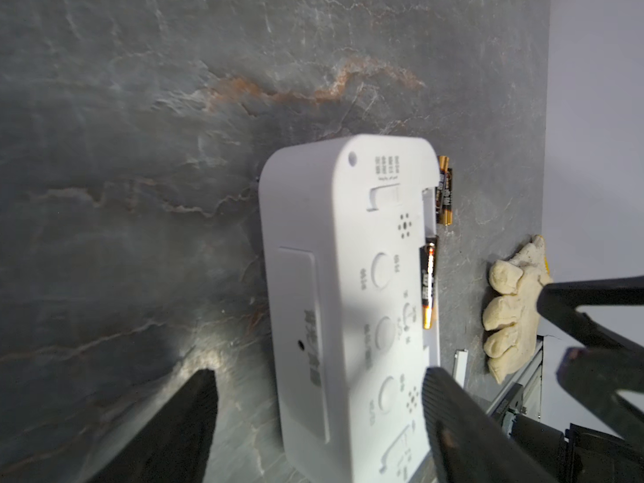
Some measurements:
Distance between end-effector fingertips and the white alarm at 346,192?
The distance from the fingertips to the white alarm at 346,192 is 5.9 cm.

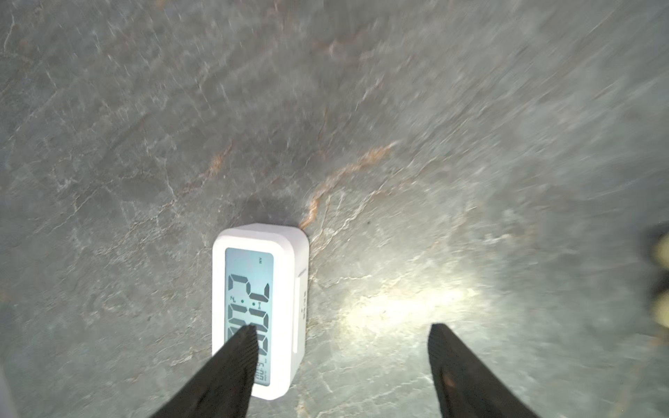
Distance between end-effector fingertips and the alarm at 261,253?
The distance from the fingertips to the alarm at 261,253 is 8.9 cm.

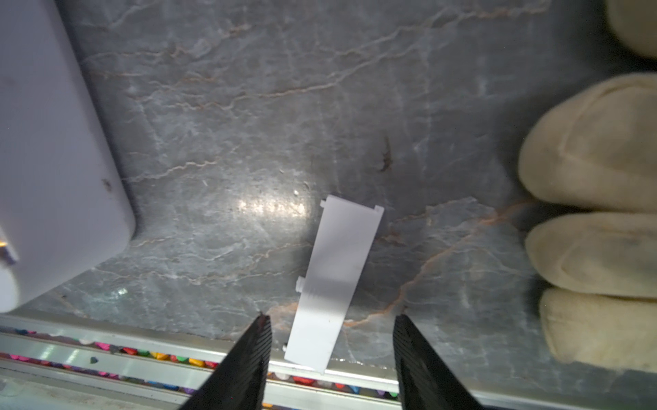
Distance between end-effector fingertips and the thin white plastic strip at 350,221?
The distance from the fingertips to the thin white plastic strip at 350,221 is 4.3 cm.

